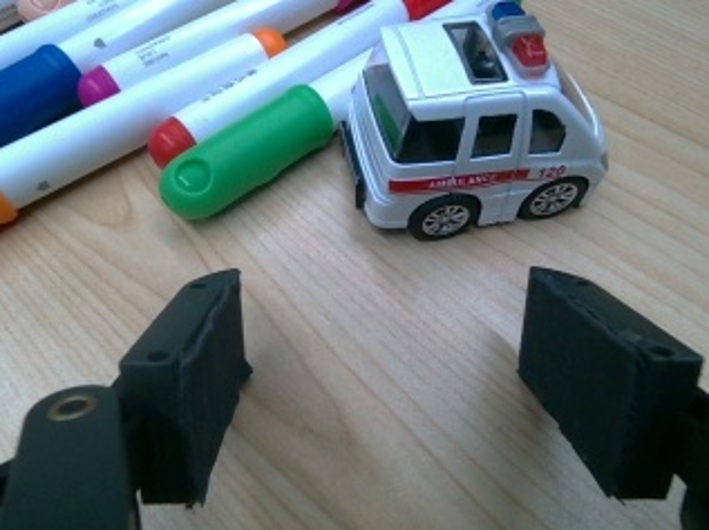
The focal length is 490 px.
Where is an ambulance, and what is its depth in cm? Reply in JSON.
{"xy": [475, 137], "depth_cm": 10.1}
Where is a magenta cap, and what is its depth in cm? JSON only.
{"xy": [97, 83], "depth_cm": 13.4}
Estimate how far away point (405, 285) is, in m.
0.12
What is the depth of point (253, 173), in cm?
12.0
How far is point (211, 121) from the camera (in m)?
0.12
